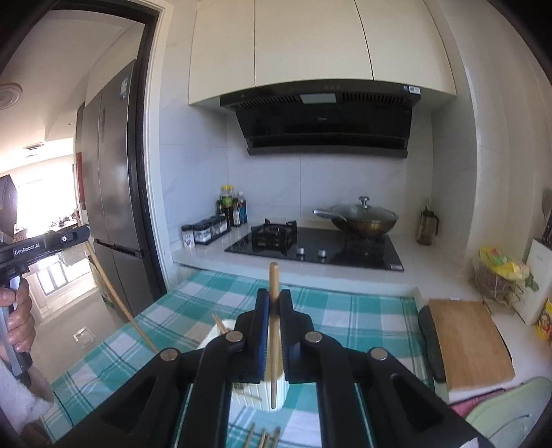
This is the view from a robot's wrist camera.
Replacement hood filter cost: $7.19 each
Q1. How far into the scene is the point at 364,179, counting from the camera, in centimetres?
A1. about 105.8 centimeters

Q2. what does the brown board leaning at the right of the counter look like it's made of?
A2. It looks like it's made of wood.

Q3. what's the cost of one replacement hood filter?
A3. $7.19

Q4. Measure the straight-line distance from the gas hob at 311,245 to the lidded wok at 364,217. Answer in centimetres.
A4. about 28.0 centimeters

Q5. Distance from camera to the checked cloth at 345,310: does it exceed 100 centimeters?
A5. no

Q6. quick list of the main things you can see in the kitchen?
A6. range hood, hob, pan with lid, fridge, cabinets, bottles, chopping board, white holder with sticks

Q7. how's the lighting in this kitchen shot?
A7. bright, mostly even daylight

